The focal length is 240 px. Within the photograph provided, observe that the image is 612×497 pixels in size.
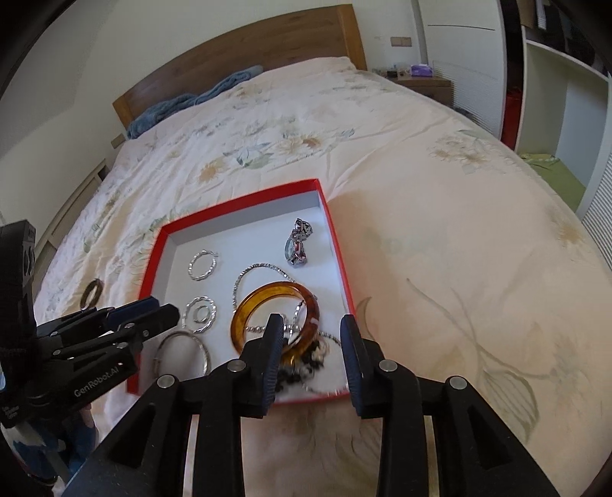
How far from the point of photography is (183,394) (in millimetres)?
64

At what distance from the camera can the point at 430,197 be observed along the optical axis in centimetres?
22.0

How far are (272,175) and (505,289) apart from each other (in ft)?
1.06

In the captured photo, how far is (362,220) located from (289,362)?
0.481 feet

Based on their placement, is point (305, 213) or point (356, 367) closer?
point (356, 367)

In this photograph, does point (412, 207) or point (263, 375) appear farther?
point (412, 207)

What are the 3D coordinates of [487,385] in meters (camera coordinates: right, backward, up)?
(0.123, -0.113, -0.087)

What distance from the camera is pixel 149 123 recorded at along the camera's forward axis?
3.201 ft

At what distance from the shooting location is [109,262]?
0.34 meters

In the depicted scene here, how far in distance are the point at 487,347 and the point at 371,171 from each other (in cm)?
23.1

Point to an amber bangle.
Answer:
(268, 302)

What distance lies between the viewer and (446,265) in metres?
0.18

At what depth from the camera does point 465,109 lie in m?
1.02

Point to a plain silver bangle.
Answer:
(184,350)

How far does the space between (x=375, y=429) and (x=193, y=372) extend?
0.16 m

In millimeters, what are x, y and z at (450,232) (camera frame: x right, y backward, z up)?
(128, -191, 27)

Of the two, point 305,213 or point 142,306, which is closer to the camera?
point 142,306

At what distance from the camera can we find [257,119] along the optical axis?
0.59m

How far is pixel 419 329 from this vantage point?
0.516ft
